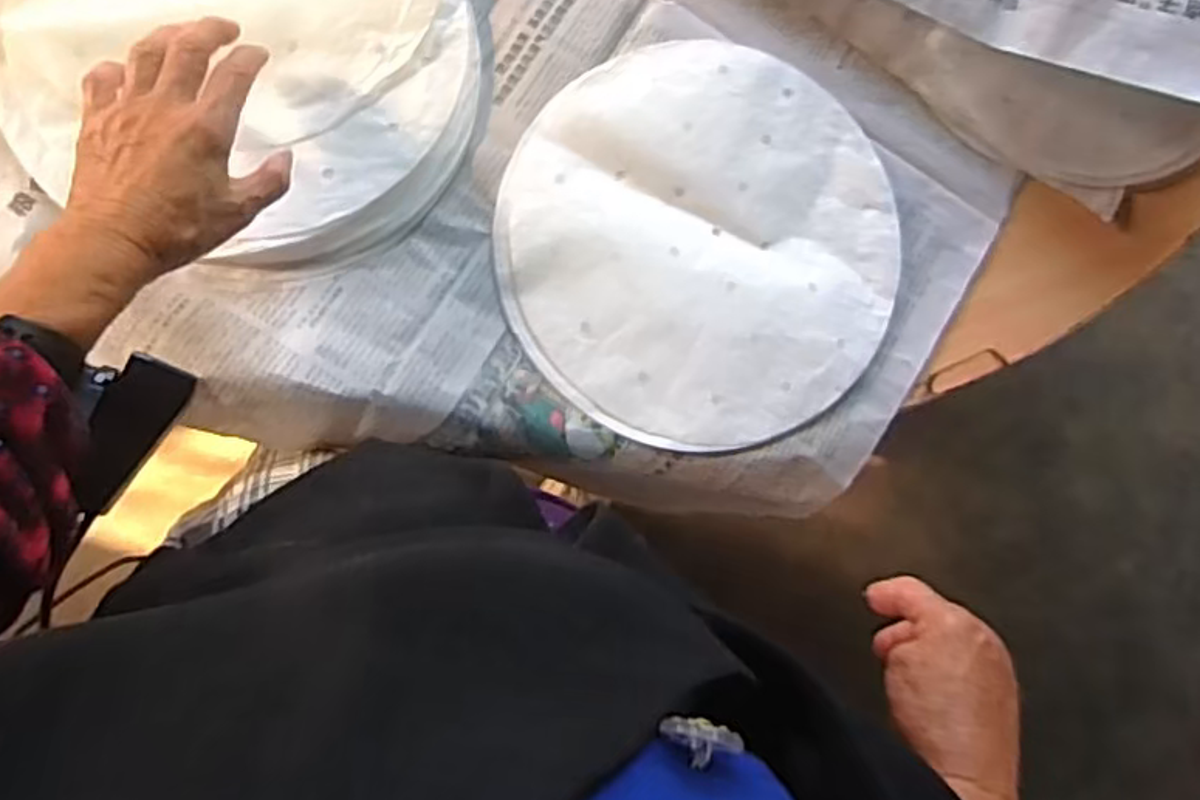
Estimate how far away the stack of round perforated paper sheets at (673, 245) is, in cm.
54.4
